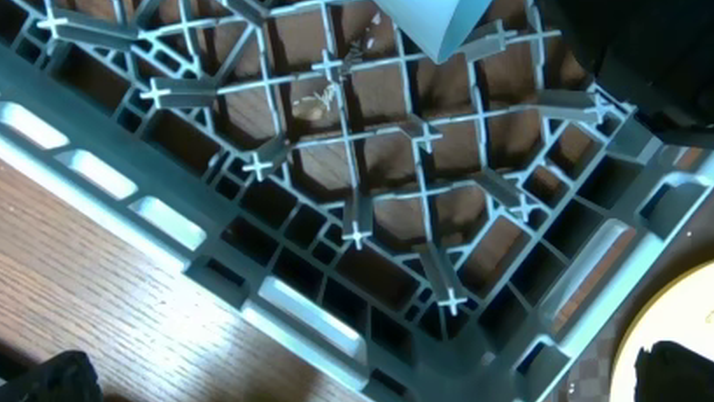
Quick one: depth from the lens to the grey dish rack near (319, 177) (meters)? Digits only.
0.338
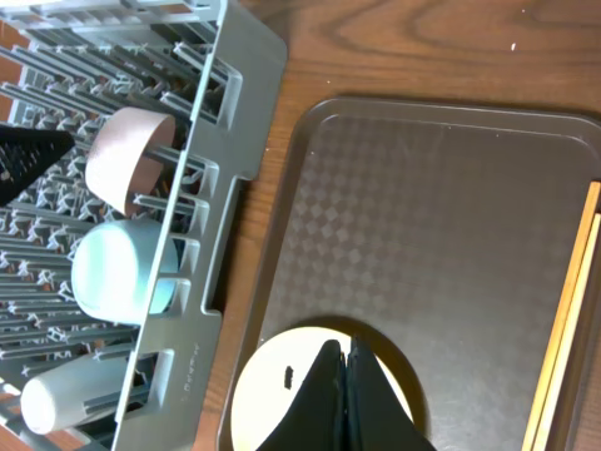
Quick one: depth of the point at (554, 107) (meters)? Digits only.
0.319
